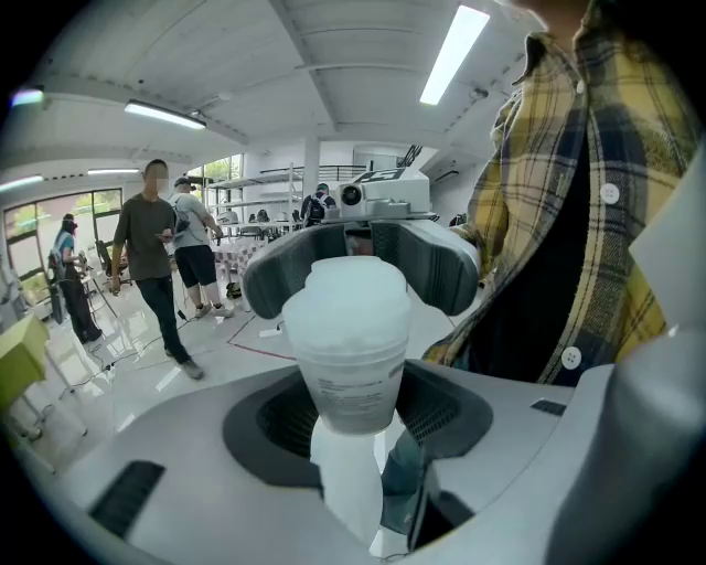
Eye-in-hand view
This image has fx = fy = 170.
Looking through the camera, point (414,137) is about 237 cm away.
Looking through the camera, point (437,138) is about 228 cm away.
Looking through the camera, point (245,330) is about 154 cm away.
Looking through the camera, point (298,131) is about 240 cm away.
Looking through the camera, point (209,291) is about 155 cm away.
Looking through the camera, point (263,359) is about 124 cm away.
